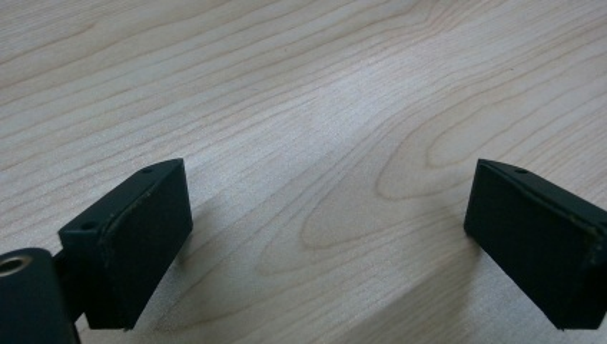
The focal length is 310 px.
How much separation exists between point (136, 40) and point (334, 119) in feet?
0.294

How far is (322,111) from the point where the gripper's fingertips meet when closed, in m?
0.031

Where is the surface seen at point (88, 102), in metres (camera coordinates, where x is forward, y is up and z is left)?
(0.114, 0.026, 0.080)

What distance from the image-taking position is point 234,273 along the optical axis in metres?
0.090

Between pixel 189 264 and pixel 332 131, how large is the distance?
65 millimetres

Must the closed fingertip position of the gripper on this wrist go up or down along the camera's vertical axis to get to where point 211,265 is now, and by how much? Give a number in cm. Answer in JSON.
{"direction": "down", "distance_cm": 2.0}

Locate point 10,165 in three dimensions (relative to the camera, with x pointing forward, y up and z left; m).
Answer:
(0.102, 0.002, 0.097)

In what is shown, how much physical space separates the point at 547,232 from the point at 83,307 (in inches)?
3.75

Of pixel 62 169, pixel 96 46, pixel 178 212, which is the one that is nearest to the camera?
pixel 178 212

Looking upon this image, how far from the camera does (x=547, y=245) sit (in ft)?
0.212

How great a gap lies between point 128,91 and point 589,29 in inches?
7.99

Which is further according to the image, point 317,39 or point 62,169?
point 317,39

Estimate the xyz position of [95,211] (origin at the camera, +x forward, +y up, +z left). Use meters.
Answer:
(0.062, -0.008, 0.042)

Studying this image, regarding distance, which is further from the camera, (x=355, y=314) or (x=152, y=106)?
(x=152, y=106)

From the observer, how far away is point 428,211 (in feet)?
0.332

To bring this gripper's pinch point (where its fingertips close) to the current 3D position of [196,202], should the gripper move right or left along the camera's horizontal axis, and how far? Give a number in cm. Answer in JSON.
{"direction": "left", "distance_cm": 4.4}

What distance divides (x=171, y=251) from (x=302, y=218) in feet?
0.129

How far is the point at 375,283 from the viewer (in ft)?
0.298

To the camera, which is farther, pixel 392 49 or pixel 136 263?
pixel 392 49

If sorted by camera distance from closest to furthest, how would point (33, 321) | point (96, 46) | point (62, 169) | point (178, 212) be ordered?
point (33, 321) → point (178, 212) → point (62, 169) → point (96, 46)

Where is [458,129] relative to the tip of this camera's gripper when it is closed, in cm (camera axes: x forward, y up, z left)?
(0.3, 2.3, -4.9)

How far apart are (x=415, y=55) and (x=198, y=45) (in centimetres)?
9.2

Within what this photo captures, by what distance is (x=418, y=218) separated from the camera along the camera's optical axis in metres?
0.100

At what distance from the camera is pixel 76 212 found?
0.096 m

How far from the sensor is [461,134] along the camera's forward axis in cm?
11.5

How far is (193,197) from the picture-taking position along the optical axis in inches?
3.95

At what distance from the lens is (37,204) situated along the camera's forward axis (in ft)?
0.317
